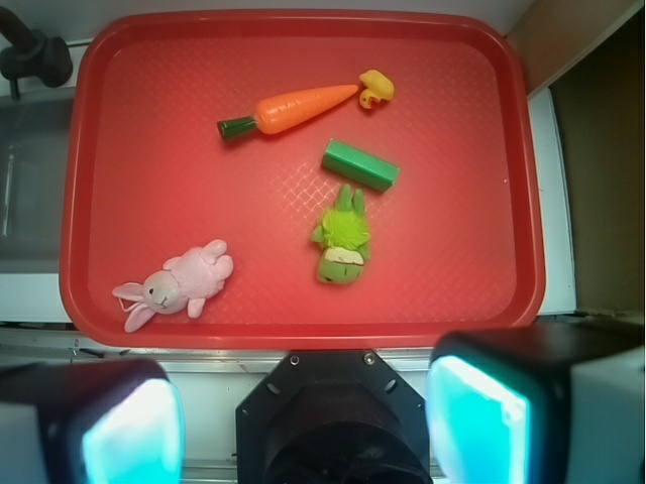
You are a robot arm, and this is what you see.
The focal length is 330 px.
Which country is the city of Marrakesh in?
Morocco
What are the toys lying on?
They are lying on a red tray with raised edges.
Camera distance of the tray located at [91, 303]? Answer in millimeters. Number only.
273
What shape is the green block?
It is a long rectangular block.
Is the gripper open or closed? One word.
Open
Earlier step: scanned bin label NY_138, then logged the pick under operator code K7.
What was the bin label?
NY_138
